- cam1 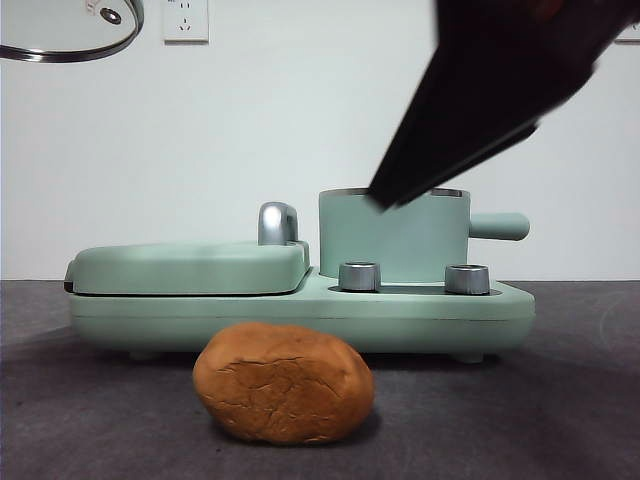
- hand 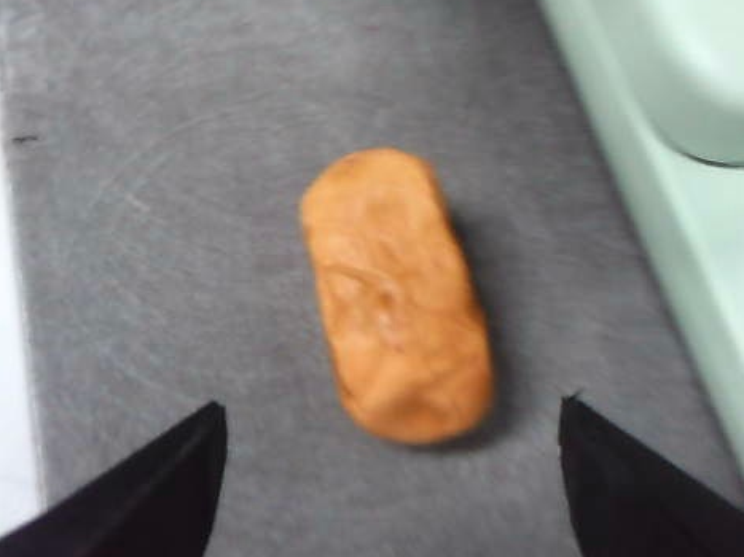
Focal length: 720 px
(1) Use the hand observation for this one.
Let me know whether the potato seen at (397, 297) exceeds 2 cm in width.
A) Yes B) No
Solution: A
